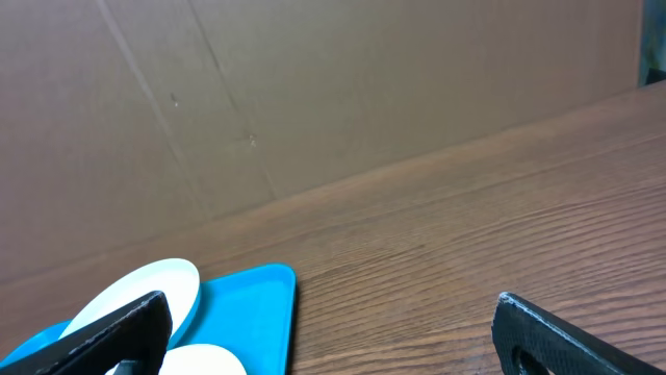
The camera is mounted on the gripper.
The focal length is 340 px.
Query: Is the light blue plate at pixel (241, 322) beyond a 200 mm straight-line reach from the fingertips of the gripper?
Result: yes
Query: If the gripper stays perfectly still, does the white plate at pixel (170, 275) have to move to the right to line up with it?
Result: yes
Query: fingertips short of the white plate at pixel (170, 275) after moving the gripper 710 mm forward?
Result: no
